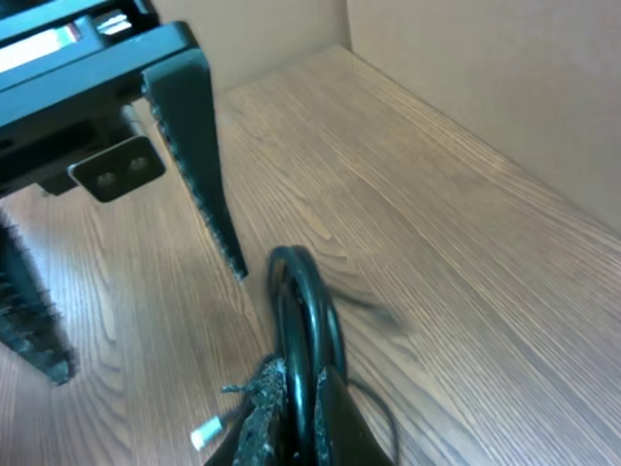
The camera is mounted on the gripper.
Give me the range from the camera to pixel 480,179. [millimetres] approx. 539 mm
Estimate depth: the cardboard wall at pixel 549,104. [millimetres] approx. 458 mm
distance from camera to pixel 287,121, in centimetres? approx. 73.2 cm
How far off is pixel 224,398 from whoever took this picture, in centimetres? approx. 41.7 cm
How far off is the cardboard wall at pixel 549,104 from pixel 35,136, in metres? approx. 0.492 m
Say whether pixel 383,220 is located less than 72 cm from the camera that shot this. yes
